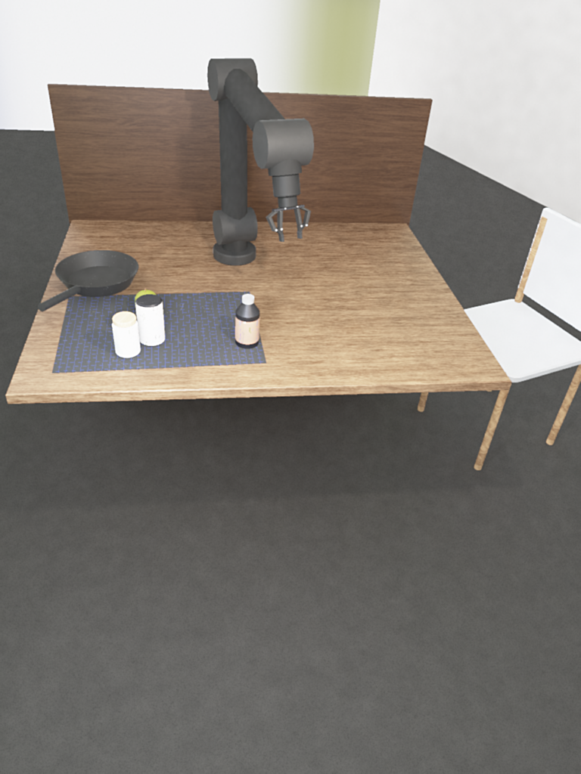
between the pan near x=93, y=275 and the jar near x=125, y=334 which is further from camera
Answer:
the pan
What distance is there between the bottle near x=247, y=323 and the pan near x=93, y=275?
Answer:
0.6m
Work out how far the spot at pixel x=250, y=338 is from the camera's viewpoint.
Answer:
1.6m
